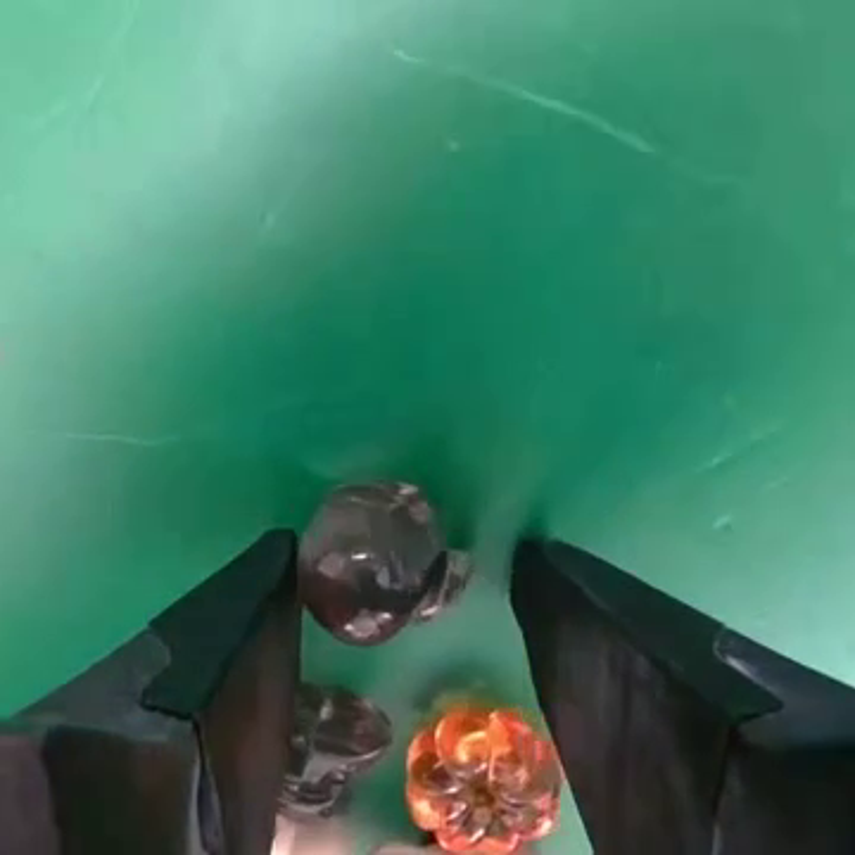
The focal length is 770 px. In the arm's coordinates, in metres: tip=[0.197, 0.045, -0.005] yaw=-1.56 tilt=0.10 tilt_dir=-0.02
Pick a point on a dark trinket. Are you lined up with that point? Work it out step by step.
Dark trinket: at (374, 564)
Spot straight below the gripper: (411, 569)
Error right in the picture: about -0.007 m
Error up in the picture: about 0.007 m
Picture right, in the arm's axes = (cos(yaw), sin(yaw)) = (cos(-1.56), sin(-1.56)) = (0.011, -1.000)
Picture up, in the arm's axes = (-sin(yaw), cos(yaw)) = (1.000, 0.011)
Move = error right * picture right + error up * picture up = -0.007 * (0.011, -1.000) + 0.007 * (1.000, 0.011) = (0.007, 0.007) m
New position = tip + move = (0.197, 0.045) + (0.007, 0.007) = (0.204, 0.052) m
Distance to move = sqrt(0.007^2 + 0.007^2) = 0.010 m
Lined up (within 0.02 m)? 0.010 < 0.02, so yes
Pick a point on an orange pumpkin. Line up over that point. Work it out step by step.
Orange pumpkin: at (480, 770)
Spot straight below the gripper: (411, 569)
Error right in the picture: about 0.010 m
Error up in the picture: about -0.030 m
Picture right, in the arm's axes = (cos(yaw), sin(yaw)) = (cos(-1.56), sin(-1.56)) = (0.011, -1.000)
Picture up, in the arm's axes = (-sin(yaw), cos(yaw)) = (1.000, 0.011)
Move = error right * picture right + error up * picture up = 0.010 * (0.011, -1.000) + (-0.030) * (1.000, 0.011) = (-0.030, -0.010) m
New position = tip + move = (0.197, 0.045) + (-0.030, -0.010) = (0.167, 0.035) m
Distance to move = sqrt((-0.030)^2 + (-0.010)^2) = 0.032 m
Already lined up (within 0.02 m)? 0.032 >= 0.02, so no
